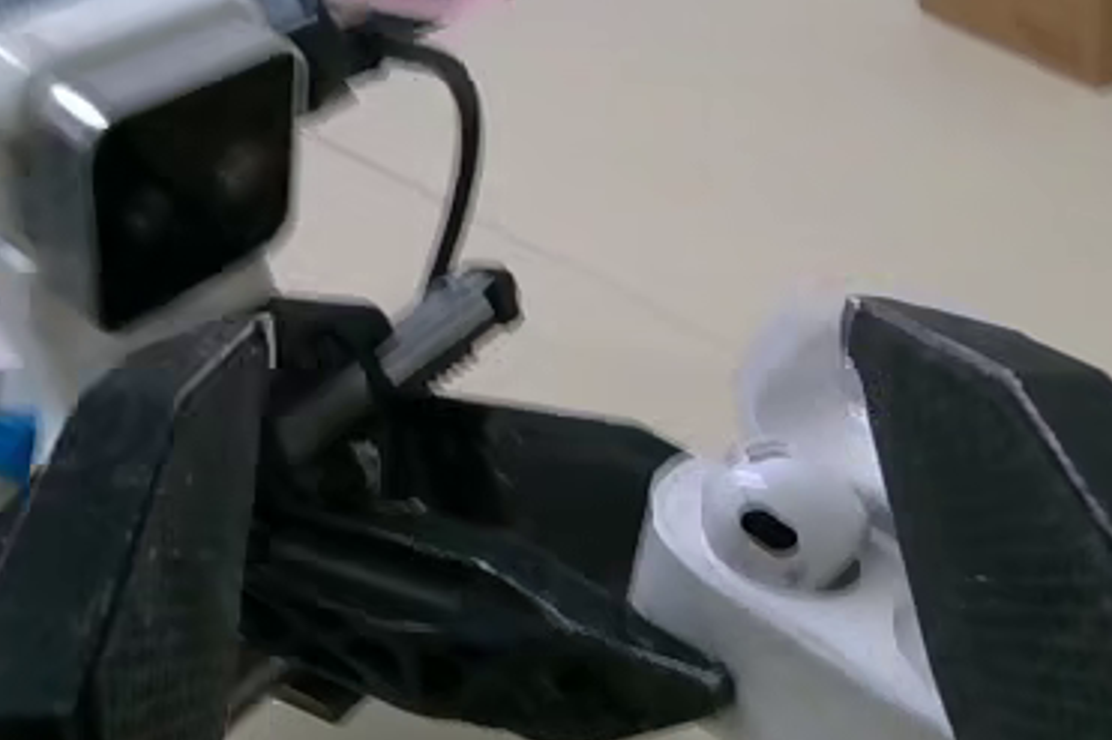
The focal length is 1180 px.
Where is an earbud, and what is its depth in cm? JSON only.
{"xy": [783, 522], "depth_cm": 12.8}
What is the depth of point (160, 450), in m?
0.07
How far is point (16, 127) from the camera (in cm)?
17.4
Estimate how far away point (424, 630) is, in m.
0.14
